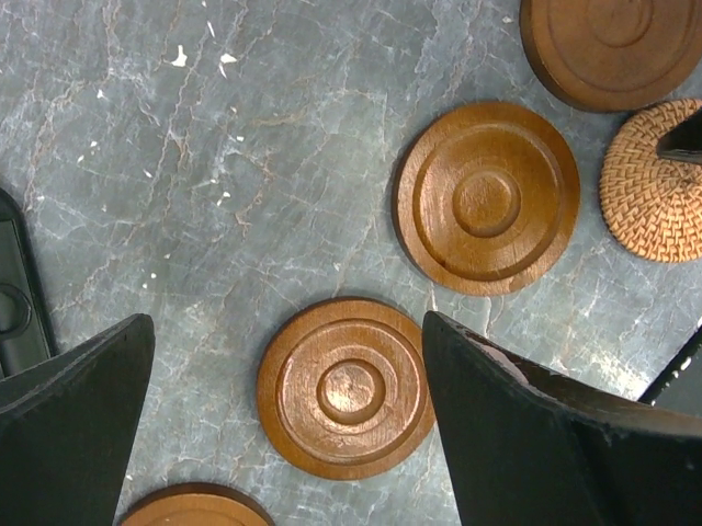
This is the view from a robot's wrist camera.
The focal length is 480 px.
Along the camera's viewing axis, the brown wooden coaster at pixel (488, 186) is 270mm out.
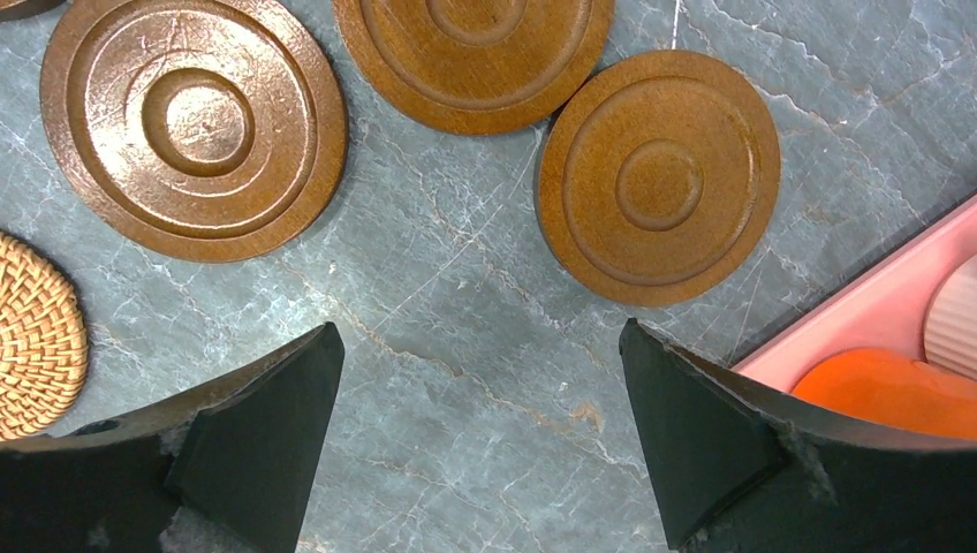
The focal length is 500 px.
Along the camera's viewing axis, the ribbed white cup is 240mm out.
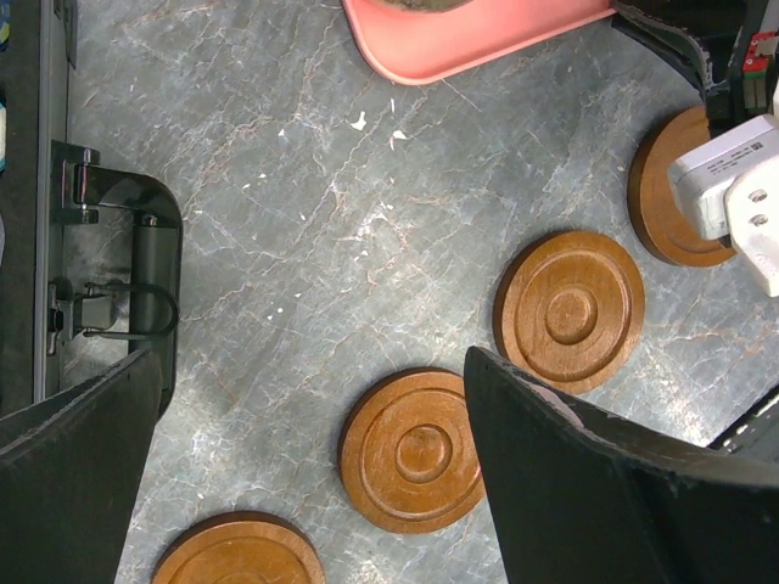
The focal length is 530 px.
Along the camera's viewing axis, the pink tray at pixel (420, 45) is 303mm out.
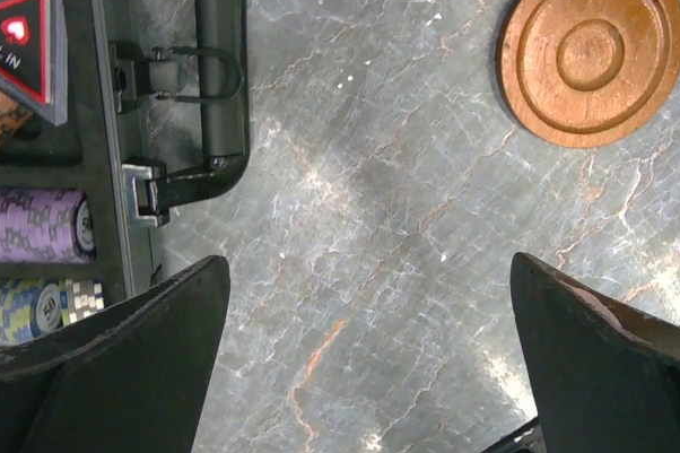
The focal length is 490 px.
Along the camera's viewing axis, the brown wooden coaster at pixel (593, 37) is 281mm out.
